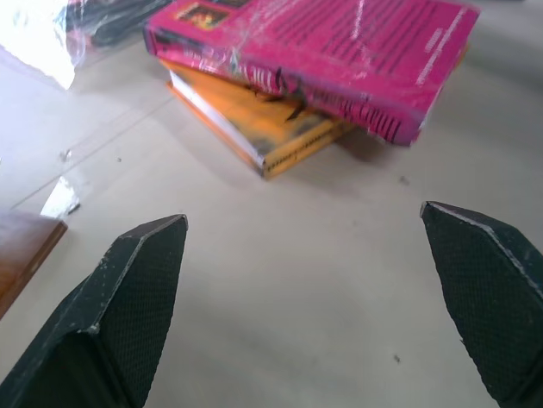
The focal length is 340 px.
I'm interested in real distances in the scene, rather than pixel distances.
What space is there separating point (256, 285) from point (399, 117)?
4.47 inches

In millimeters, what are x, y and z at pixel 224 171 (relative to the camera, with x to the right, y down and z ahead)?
(-28, -20, 204)

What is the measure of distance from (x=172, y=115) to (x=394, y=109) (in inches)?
5.83

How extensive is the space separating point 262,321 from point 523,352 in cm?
9.6

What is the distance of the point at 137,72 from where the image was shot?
10.78 inches

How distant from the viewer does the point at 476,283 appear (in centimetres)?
7.5

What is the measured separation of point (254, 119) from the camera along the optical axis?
0.707 ft

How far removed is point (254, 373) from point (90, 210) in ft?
0.418

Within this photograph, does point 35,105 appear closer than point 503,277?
No

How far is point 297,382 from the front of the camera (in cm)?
12.9

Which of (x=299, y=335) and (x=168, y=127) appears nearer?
(x=299, y=335)

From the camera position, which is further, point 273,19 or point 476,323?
point 273,19

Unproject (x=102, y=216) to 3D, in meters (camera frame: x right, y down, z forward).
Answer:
(-0.093, 0.007, 0.186)

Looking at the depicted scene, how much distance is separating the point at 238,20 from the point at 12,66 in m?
0.200

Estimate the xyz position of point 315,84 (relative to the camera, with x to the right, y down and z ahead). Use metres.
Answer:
(0.025, -0.068, 0.193)

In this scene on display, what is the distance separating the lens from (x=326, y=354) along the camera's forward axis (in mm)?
136

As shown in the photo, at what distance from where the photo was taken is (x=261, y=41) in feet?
0.716

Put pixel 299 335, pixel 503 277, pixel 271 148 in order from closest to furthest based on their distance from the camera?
1. pixel 503 277
2. pixel 299 335
3. pixel 271 148

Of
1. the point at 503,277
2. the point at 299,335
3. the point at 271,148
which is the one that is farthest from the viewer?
the point at 271,148

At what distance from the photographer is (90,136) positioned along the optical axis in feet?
0.751

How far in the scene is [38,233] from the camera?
0.570 feet

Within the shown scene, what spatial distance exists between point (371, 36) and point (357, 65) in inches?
1.38

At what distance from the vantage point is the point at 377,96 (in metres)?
0.181
